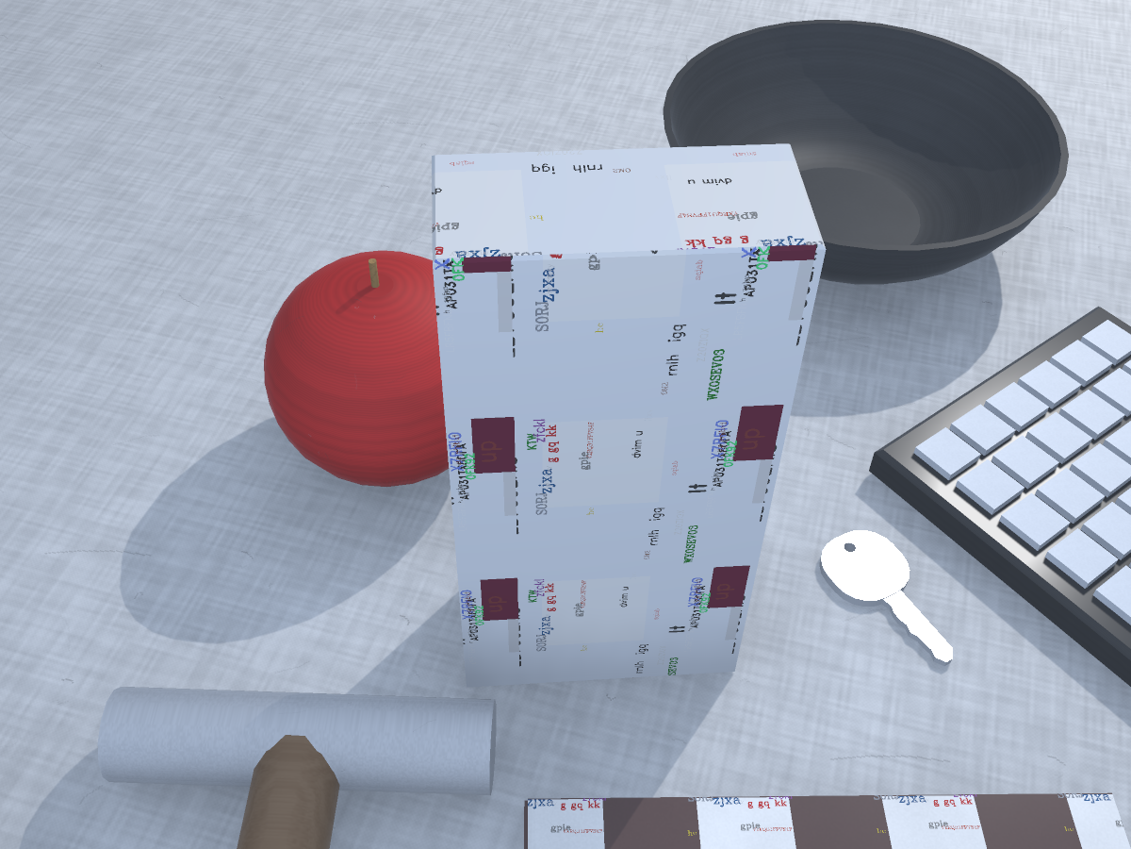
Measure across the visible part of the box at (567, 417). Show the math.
Actual span ≈ 8.5 cm
Edges: (445, 421), (791, 410)
Span in the image = √((791 - 445)² + (421 - 410)²) = 346 px
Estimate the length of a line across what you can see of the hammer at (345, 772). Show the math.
Actual span ≈ 11.1 cm
Edges: (99, 764), (493, 778)
Span in the image = √((493 - 99)² + (778 - 764)²) = 394 px
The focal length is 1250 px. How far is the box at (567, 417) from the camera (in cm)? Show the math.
Distance = focal length · actual span / span in the image = 1250 · 8.5 / 346 = 30.7 cm
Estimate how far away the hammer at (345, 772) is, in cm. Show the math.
Distance = focal length · actual span / span in the image = 1250 · 11.1 / 394 = 35.2 cm
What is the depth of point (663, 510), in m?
0.333
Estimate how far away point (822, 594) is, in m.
0.417
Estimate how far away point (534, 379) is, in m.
0.293
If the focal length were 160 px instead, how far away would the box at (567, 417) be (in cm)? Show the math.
Distance = focal length · actual span / span in the image = 160 · 8.5 / 346 = 3.9 cm
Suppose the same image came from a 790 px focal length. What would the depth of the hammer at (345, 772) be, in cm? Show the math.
Distance = focal length · actual span / span in the image = 790 · 11.1 / 394 = 22.3 cm
